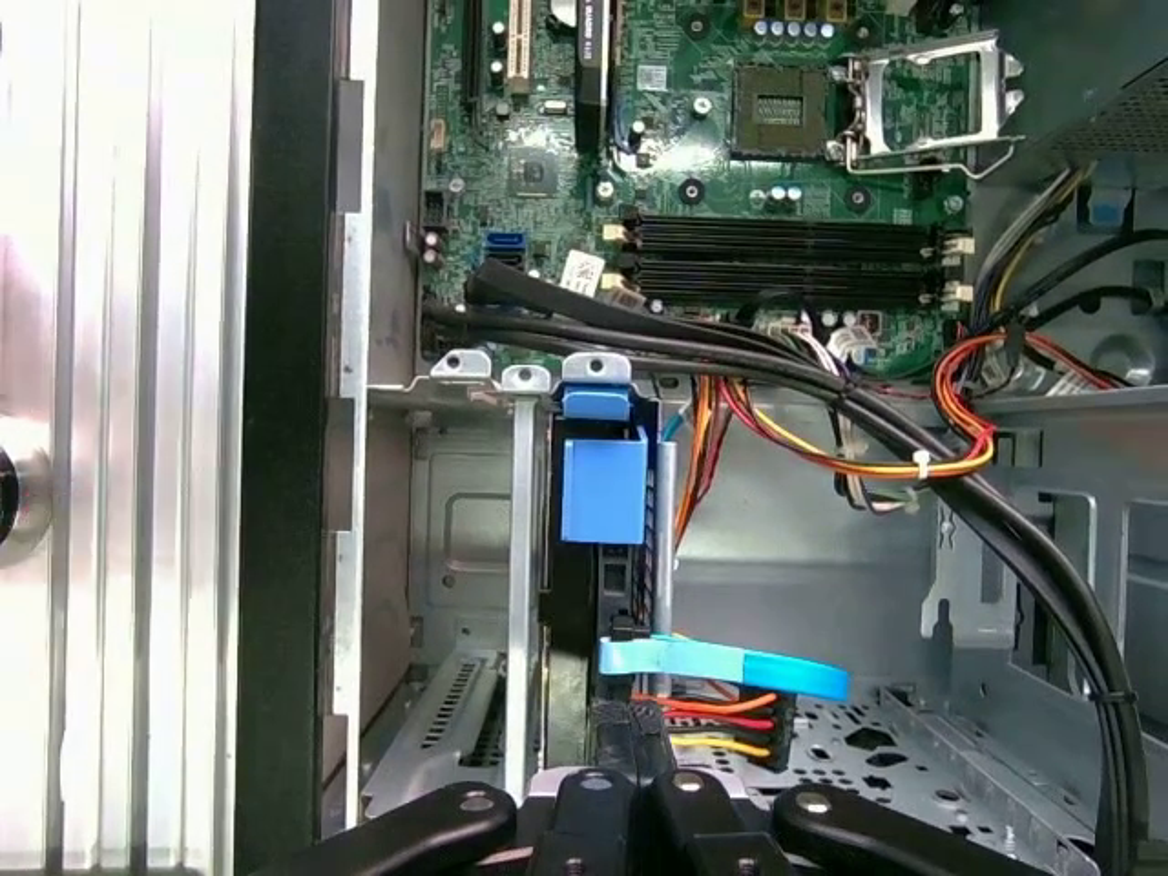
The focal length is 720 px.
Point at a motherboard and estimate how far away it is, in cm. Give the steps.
Pixel: (630, 150)
Endpoints: (426, 169), (966, 190)
Span in the image = sqrt((966 - 426)**2 + (190 - 169)**2) = 540 px
Real span ~ 24.5 cm
Depth = focal length * real span / span in the image = 720 * 24.5 / 540 = 32.7 cm
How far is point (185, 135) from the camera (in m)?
0.341
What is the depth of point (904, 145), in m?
0.322
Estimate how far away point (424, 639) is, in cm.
33.6
